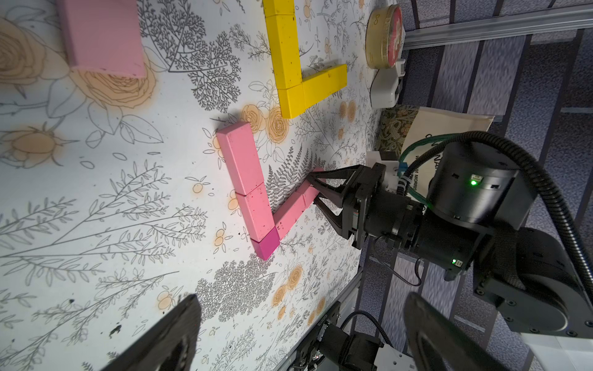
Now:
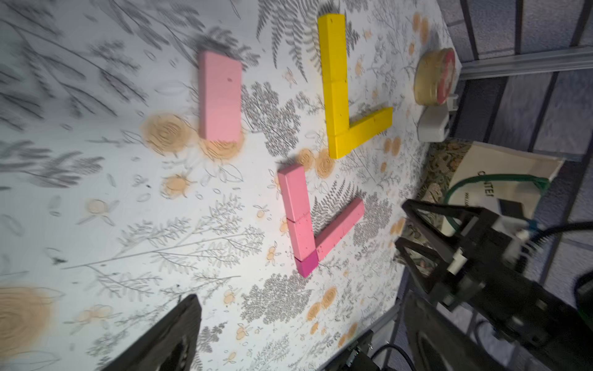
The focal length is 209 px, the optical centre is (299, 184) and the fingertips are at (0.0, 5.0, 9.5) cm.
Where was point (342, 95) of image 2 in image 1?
[290, 36]
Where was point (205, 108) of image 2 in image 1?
[67, 13]
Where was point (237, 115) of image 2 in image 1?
[132, 37]
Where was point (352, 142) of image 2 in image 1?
[306, 99]
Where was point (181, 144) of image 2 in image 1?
[30, 73]
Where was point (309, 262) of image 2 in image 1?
[269, 242]
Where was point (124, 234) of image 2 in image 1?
out of view
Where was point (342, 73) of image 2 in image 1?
[288, 6]
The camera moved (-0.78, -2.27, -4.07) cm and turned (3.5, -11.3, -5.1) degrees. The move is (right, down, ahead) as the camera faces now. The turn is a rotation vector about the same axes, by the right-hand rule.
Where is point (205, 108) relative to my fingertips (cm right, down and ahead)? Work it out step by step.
Match in image 1: (67, 13)
Lens distortion: small
Without the rotation = (67, 13) rotated by (-3.5, 11.3, 5.1) degrees = (162, 43)
Parallax in y = 43 - 108 = -65 px
Pixels from centre = 43 - 184 = -141 px
Depth = (focal length × move down - pixels from centre × move ahead) / parallax = (209 × (-2.27) - (-141) × (-4.07)) / (-65) = (-474.43 - 573.87) / (-65) = -1048.3 / (-65) = 16.1 cm
Right of the camera ≈ -7.3 cm
Down from the camera ≈ -5.5 cm
From the fingertips = (right, down, depth) - fingertips = (-7.3, -5.5, 16.1) - (0.0, 5.0, 9.5) = (-7.3, -10.5, 6.6) cm
Between the fingers? no
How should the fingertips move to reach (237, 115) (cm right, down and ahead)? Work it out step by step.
Match in image 1: (132, 37)
Lens distortion: small
Without the rotation = (132, 37) rotated by (-3.5, 11.3, 5.1) degrees = (206, 60)
Parallax in y = 60 - 115 = -55 px
Pixels from centre = 60 - 184 = -124 px
Depth = (focal length × move down - pixels from centre × move ahead) / parallax = (209 × (-2.27) - (-124) × (-4.07)) / (-55) = (-474.43 - 504.68) / (-55) = -979.11 / (-55) = 17.8 cm
Right of the camera ≈ -5.3 cm
Down from the camera ≈ -5.5 cm
From the fingertips = (right, down, depth) - fingertips = (-5.3, -5.5, 17.8) - (0.0, 5.0, 9.5) = (-5.3, -10.5, 8.3) cm
Between the fingers? no
